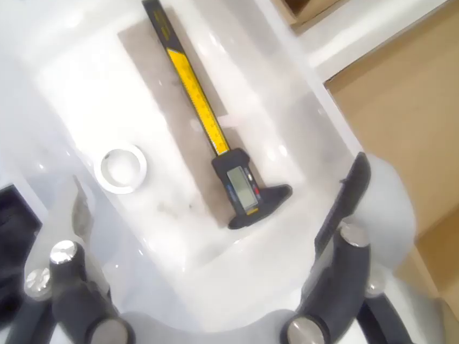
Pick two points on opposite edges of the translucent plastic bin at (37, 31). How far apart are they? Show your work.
True size ~ 19.5 cm
Edges: (23, 195), (281, 22)
Apparent size = sqrt((281 - 23)**2 + (195 - 22)**2) = 311 px
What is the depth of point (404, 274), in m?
0.23
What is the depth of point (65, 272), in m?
0.08
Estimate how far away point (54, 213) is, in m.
0.10
